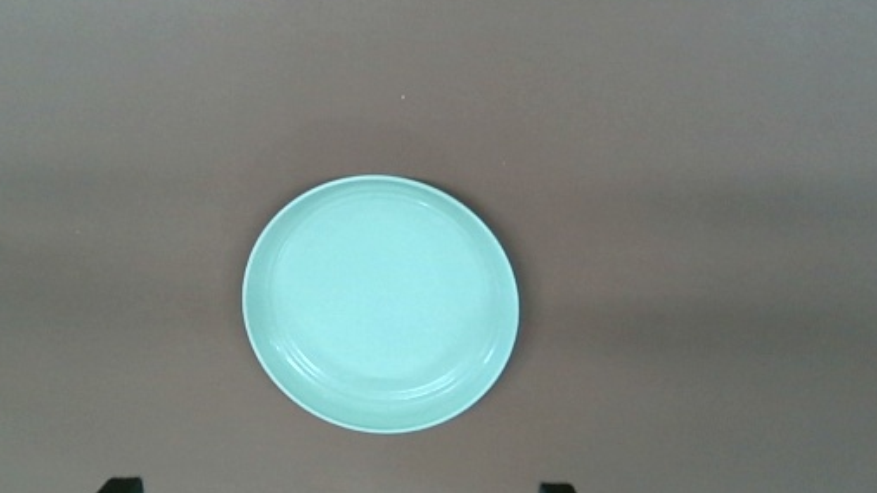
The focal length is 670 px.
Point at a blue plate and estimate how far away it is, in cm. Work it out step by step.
Location: (381, 294)
Endpoints: (243, 304), (518, 304)
Apparent size = 518 - 243 = 275 px
Real size ≈ 19.8 cm
Distance from the camera = focal length × real size / apparent size = 670 × 19.8 / 275 = 48.2 cm
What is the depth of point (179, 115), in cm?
47.4
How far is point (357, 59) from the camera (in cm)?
45.0
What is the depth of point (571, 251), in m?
0.474
